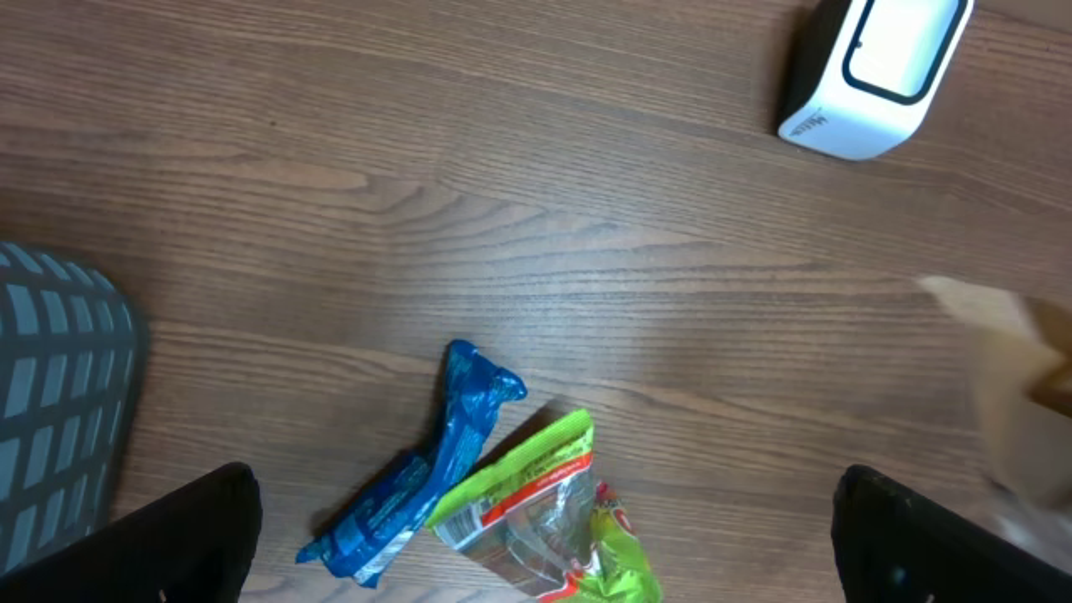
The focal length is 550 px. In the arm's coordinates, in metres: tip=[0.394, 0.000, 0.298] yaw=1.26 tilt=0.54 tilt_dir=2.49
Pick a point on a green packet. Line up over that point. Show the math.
Green packet: at (530, 518)
Where the gripper would land: (456, 372)
Offset right in the picture ≈ 0.047 m
Offset up in the picture ≈ -0.091 m
Picture right, in the arm's axes = (cos(yaw), sin(yaw)) = (cos(1.26), sin(1.26)) = (0.306, 0.952)
Picture up, in the arm's axes = (-sin(yaw), cos(yaw)) = (-0.952, 0.306)
Move = offset right · picture right + offset up · picture up = 0.047 · (0.306, 0.952) + (-0.091) · (-0.952, 0.306) = (0.101, 0.017) m
Goal = tip + move = (0.394, 0.000) + (0.101, 0.017) = (0.495, 0.017) m
Length of the move = √(0.101² + 0.017²) = 0.102 m
Lined up already (within 0.02 m)? 0.102 ≥ 0.02, so no
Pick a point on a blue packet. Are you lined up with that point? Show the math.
Blue packet: at (359, 545)
Where the gripper would land: (456, 372)
Offset right in the picture ≈ -0.060 m
Offset up in the picture ≈ -0.108 m
Picture right, in the arm's axes = (cos(yaw), sin(yaw)) = (cos(1.26), sin(1.26)) = (0.306, 0.952)
Picture up, in the arm's axes = (-sin(yaw), cos(yaw)) = (-0.952, 0.306)
Move = offset right · picture right + offset up · picture up = -0.060 · (0.306, 0.952) + (-0.108) · (-0.952, 0.306) = (0.084, -0.090) m
Goal = tip + move = (0.394, 0.000) + (0.084, -0.090) = (0.478, -0.090) m
Length of the move = √(0.084² + (-0.090)²) = 0.123 m
Lined up (within 0.02 m)? 0.123 ≥ 0.02, so no
